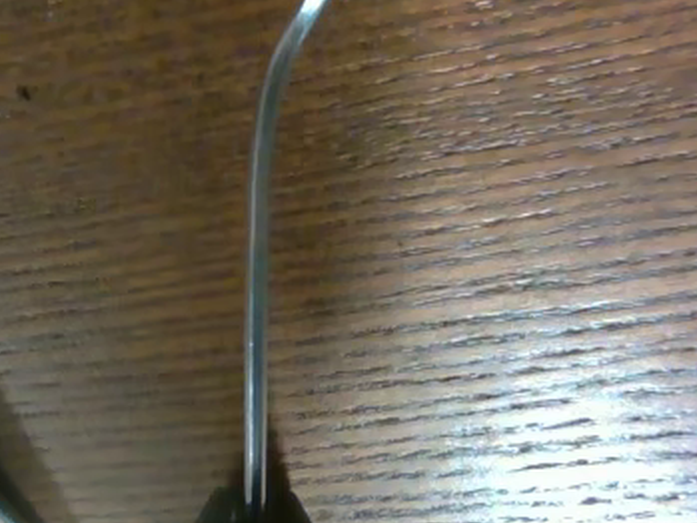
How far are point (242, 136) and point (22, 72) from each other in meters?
0.028

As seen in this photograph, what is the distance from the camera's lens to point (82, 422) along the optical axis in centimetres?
8.9

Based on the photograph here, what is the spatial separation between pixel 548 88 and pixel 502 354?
1.36 inches

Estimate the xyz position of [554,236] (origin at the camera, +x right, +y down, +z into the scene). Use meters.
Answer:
(0.026, -0.003, 0.087)

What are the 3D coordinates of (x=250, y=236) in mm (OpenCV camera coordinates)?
(-13, -3, 83)

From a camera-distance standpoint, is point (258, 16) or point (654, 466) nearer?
point (258, 16)

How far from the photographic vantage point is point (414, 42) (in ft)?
0.258

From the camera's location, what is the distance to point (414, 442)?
3.69 inches

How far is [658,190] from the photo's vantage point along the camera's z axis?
0.087 metres

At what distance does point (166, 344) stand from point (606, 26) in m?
0.067

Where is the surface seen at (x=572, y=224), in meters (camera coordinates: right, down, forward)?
(0.028, -0.005, 0.087)

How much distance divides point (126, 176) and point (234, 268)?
18 millimetres

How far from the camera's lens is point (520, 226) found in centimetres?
8.6

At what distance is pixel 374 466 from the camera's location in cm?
9.5

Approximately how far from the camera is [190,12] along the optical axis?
7.5cm

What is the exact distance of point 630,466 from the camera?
0.321 ft

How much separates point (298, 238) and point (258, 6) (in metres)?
0.028

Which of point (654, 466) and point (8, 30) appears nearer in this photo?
point (8, 30)

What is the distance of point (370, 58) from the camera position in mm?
79

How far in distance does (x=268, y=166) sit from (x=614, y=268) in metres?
0.046
